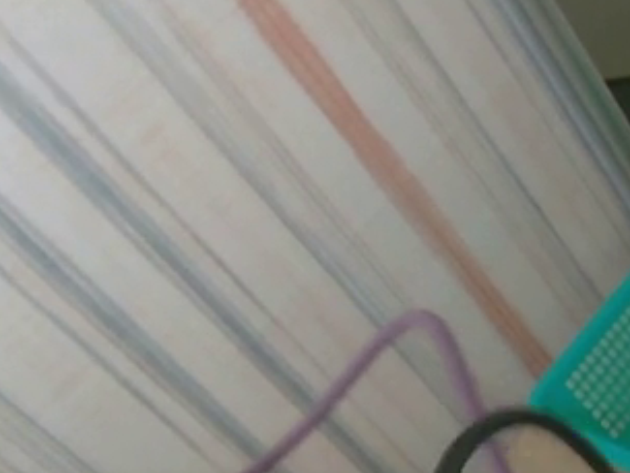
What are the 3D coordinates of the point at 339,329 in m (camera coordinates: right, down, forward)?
(0.027, 0.096, 0.840)

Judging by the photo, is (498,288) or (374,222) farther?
(498,288)

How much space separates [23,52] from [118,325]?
24.3 cm

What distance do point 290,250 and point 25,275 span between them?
0.775 feet

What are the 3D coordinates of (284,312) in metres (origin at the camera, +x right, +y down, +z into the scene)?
(-0.029, 0.076, 0.816)

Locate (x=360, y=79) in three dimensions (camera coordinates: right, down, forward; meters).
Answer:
(0.047, -0.158, 0.831)

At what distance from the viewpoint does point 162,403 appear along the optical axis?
0.774 meters

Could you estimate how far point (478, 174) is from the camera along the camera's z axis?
89.3 cm

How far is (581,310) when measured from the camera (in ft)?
3.159

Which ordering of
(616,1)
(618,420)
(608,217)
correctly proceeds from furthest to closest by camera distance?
(616,1) → (608,217) → (618,420)

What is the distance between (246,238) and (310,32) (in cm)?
21.0

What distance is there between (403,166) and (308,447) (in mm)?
306

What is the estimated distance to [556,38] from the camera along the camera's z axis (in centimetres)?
89.6

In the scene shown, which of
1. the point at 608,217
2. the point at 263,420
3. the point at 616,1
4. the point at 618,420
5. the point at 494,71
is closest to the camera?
the point at 618,420

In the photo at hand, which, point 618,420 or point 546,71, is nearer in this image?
point 618,420

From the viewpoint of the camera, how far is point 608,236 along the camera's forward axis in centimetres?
97.2

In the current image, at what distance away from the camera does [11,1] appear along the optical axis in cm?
70.8

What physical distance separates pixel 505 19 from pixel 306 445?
0.506 metres

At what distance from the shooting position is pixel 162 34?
0.755 meters

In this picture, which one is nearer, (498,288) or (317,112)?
(317,112)

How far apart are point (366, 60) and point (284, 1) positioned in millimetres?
101

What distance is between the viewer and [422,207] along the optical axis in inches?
34.21

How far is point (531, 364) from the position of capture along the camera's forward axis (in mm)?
940
